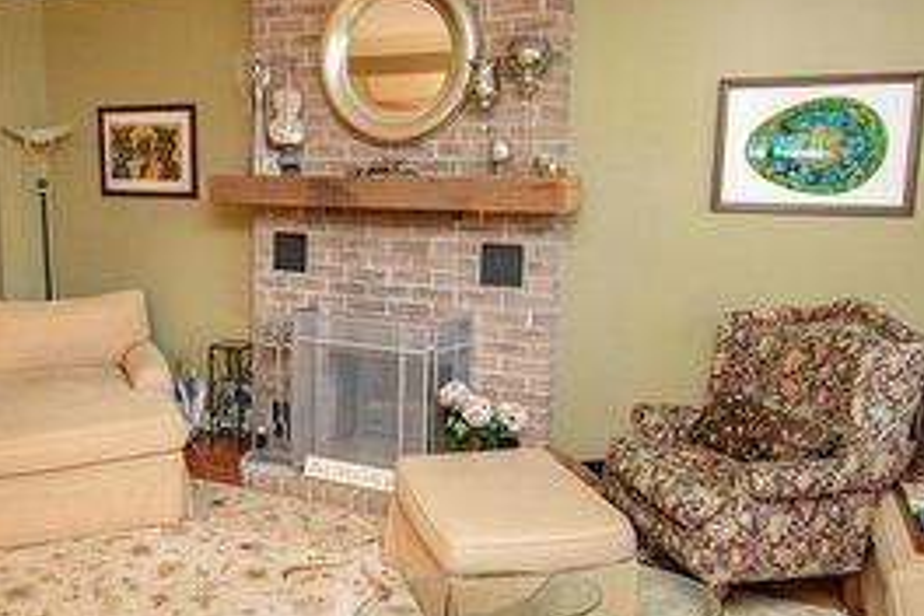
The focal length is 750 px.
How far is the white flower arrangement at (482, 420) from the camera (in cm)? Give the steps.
Opposite edges: (439, 414), (528, 414)
Actual span ≈ 36.1 cm
Span in the image = 528 - 439 = 89 px
Depth = focal length · actual span / span in the image = 750 · 36.1 / 89 = 304.2 cm
